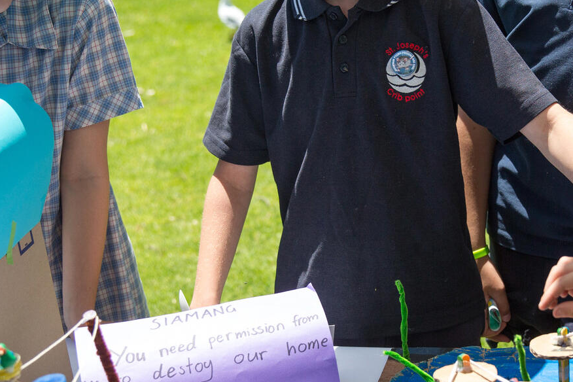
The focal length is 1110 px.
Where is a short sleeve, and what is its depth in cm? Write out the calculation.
Pixel: (488, 71)
Opposite edges: (446, 0), (520, 129)
Span in the image = sqrt((520 - 446)**2 + (129 - 0)**2) = 149 px
Actual span ~ 20.0 cm
Distance from the camera = focal length * actual span / span in the image = 1110 * 20.0 / 149 = 149.0 cm
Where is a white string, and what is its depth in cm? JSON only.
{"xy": [23, 364], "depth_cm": 105.5}
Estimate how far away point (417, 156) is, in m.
1.530
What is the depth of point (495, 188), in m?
1.835
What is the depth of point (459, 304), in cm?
159.9
